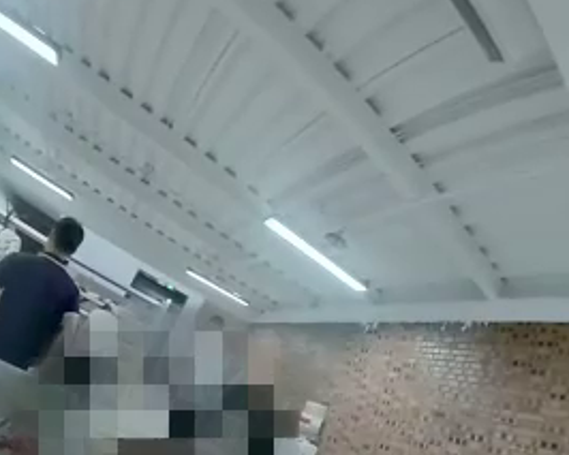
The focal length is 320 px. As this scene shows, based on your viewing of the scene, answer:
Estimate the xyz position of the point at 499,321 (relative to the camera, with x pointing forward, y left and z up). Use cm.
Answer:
(218.1, -174.2, -69.9)

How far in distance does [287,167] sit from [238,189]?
704 mm

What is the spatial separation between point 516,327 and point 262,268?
360.5cm

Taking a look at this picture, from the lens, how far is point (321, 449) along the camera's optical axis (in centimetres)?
290.3

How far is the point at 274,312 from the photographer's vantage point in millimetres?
5754

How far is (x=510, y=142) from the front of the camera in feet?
5.193

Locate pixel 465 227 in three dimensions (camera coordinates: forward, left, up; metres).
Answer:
(2.263, -1.347, 0.067)

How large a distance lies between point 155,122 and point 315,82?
6.161 feet

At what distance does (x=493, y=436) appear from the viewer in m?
1.585

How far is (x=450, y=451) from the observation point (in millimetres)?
1776

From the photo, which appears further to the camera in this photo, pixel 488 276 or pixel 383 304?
pixel 383 304

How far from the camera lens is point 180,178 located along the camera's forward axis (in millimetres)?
3870

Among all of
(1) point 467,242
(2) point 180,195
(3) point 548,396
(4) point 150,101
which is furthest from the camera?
(2) point 180,195

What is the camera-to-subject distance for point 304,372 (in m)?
4.014

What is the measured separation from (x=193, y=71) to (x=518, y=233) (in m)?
2.623

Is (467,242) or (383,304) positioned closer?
(467,242)

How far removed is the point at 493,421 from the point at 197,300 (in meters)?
4.958

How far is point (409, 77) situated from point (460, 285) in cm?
202.5

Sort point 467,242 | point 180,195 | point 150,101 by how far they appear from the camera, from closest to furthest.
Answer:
point 467,242 → point 150,101 → point 180,195

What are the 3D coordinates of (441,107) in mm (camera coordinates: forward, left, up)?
(1711, -809, 716)

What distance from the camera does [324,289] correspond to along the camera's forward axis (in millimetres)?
4632

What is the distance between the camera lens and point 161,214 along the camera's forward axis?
4522 mm
